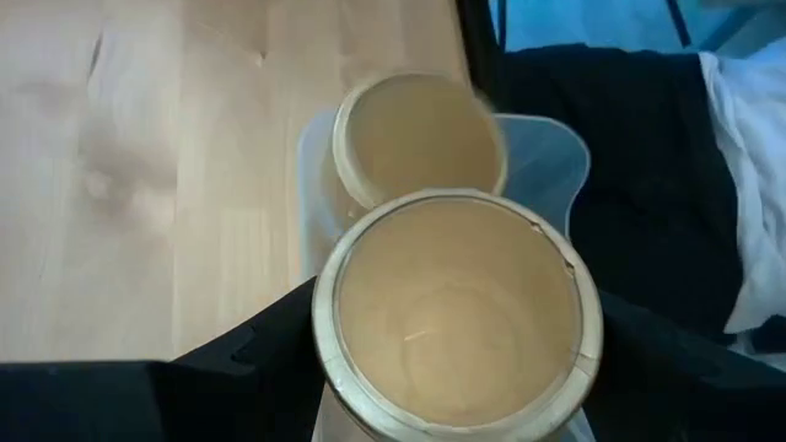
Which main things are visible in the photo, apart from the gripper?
Two round tan-topped objects, a translucent tray, a wooden surface, and dark and white fabric
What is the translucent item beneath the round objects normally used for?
Holding or containing items
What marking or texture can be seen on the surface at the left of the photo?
Wood grain with knots
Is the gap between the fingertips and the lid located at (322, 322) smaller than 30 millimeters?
No.
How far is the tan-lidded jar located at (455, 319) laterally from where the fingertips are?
Right 2 millimeters.
